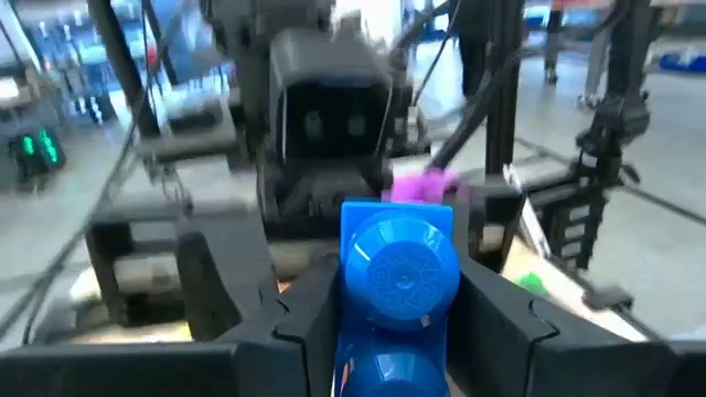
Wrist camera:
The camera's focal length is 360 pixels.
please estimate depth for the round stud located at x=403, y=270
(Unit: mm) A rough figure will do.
79 mm

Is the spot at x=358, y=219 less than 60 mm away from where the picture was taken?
no

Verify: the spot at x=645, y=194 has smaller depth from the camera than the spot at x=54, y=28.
yes

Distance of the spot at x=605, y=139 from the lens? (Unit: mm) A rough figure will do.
641 mm

